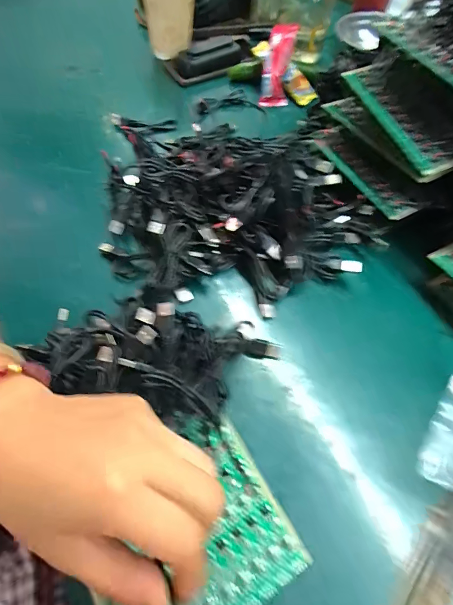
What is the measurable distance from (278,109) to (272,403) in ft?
1.493

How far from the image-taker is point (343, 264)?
415mm

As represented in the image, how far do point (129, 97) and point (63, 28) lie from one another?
276 mm

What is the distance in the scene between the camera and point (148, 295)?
383mm

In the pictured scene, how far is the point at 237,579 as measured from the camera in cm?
29.7

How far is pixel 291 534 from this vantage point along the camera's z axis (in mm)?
315

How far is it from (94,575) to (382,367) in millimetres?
295

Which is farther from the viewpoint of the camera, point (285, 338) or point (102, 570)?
point (285, 338)

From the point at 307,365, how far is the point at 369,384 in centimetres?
5.8

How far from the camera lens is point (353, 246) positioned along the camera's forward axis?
447 mm

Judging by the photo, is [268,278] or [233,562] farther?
[268,278]

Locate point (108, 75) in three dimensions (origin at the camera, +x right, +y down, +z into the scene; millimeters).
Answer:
(-382, -736, 1135)

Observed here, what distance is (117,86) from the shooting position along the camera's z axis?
1155mm

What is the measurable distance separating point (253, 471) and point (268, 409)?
0.052 metres

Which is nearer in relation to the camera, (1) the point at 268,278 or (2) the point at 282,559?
(2) the point at 282,559

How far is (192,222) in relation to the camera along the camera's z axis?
0.398 metres

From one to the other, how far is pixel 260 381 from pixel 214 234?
156 mm

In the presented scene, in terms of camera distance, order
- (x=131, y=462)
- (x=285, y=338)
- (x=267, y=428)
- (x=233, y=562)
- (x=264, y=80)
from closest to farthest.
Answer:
(x=131, y=462) < (x=233, y=562) < (x=267, y=428) < (x=285, y=338) < (x=264, y=80)

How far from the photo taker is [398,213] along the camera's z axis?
413mm

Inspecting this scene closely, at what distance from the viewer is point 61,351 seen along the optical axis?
1.075 ft

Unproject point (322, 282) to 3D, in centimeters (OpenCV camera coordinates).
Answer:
(10.2, -2.4, 41.9)

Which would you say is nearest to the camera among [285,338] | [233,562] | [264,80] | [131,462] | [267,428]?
[131,462]

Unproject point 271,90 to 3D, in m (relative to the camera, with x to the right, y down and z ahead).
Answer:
(0.071, -0.334, 0.571)
